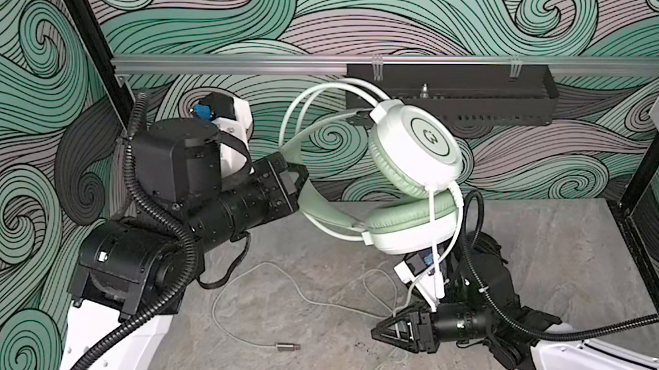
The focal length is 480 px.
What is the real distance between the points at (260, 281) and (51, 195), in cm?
43.3
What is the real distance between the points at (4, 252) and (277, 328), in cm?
48.1
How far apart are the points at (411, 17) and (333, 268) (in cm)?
55.4
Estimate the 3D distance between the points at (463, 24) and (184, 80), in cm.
59.4
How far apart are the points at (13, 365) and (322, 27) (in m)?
0.794
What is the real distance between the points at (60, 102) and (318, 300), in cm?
61.3
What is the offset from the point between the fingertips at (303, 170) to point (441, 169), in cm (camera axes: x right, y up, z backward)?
15.8, -1.9, 13.5
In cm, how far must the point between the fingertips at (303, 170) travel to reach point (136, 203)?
22.9
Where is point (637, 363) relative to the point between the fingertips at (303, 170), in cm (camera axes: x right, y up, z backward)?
37.6, -22.2, 8.7
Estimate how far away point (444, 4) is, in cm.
91.3
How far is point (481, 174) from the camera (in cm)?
123.0
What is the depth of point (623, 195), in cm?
126.9
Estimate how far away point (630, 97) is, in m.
1.069
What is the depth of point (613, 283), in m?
1.094
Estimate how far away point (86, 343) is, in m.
0.374
